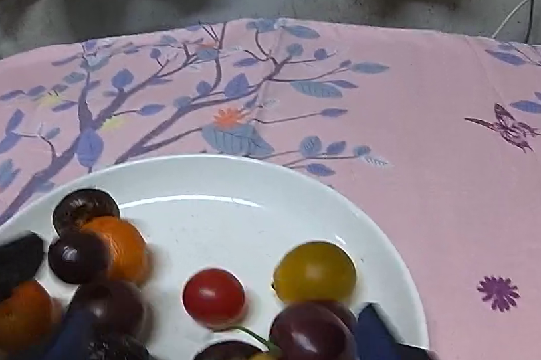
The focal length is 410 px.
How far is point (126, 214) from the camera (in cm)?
26.6
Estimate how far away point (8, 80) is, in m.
0.51
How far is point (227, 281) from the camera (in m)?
0.20
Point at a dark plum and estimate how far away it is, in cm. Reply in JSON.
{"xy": [314, 351], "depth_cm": 15.1}
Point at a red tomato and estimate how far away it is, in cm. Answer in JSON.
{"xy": [213, 298], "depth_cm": 19.2}
